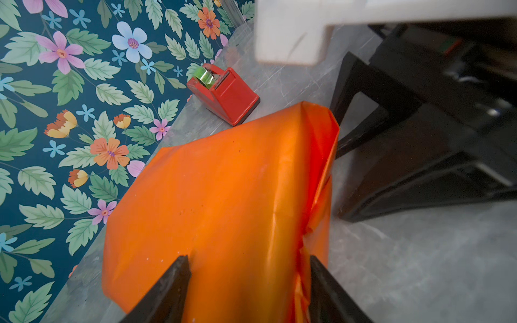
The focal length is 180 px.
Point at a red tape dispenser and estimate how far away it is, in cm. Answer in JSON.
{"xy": [223, 92], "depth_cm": 26.1}
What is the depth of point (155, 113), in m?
0.519
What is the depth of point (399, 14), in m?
0.056
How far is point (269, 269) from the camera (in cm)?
7.6
